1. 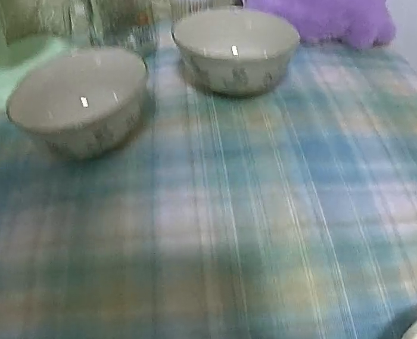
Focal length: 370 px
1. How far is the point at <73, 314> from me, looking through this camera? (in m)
0.229
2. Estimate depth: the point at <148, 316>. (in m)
0.229
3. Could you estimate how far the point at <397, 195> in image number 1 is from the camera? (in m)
0.302
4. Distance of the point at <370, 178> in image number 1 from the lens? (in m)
0.316
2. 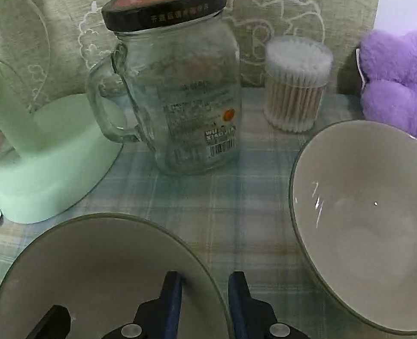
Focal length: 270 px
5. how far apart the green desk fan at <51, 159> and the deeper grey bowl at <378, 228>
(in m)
0.283
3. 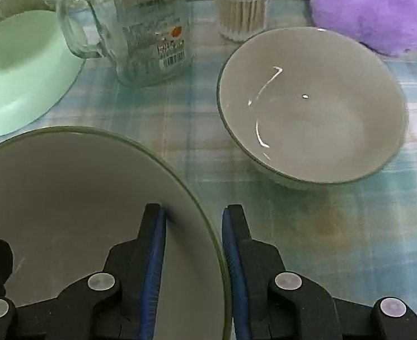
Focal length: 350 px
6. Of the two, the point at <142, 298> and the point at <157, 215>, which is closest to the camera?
point at <142, 298>
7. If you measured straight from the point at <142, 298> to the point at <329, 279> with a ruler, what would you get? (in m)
0.183
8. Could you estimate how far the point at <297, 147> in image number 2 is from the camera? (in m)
0.228
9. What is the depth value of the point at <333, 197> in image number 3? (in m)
0.250
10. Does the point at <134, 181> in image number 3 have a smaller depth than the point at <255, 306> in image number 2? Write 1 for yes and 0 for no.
0
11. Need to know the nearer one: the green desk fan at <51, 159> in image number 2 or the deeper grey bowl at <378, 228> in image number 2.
deeper grey bowl
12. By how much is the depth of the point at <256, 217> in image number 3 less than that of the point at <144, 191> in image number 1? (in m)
0.056
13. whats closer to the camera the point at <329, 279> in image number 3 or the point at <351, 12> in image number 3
point at <329, 279> in image number 3
